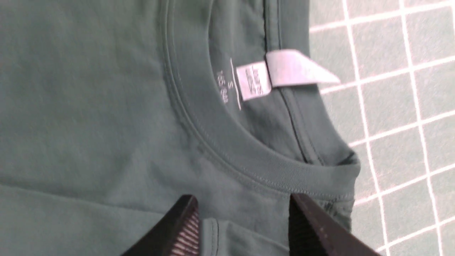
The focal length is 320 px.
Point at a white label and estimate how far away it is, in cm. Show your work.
Position in the image: (255, 84)
Opposite edges: (250, 64), (258, 97)
Span in pixels = √((258 − 250)² + (97 − 64)²) = 34 px
Physical span ≈ 2.1 cm
Depth = focal length × physical span ÷ span in pixels = 320 × 2.1 ÷ 34 = 19.8 cm
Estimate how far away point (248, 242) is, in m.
0.207
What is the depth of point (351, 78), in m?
0.227
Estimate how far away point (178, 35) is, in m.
0.187
